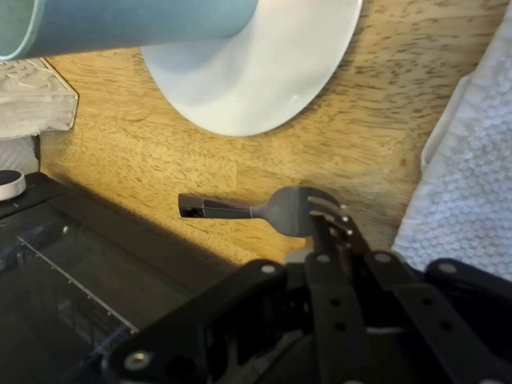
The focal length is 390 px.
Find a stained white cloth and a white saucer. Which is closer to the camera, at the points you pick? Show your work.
Stained white cloth: at (502, 214), depth ≈ 18.0 cm
White saucer: at (238, 81), depth ≈ 24.9 cm
Comparison: 18.0 < 24.9
Closer: stained white cloth
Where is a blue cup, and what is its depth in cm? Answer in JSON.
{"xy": [58, 23], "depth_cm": 14.1}
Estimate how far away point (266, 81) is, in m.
0.23
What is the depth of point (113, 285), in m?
0.27
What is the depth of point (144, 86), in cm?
31.6
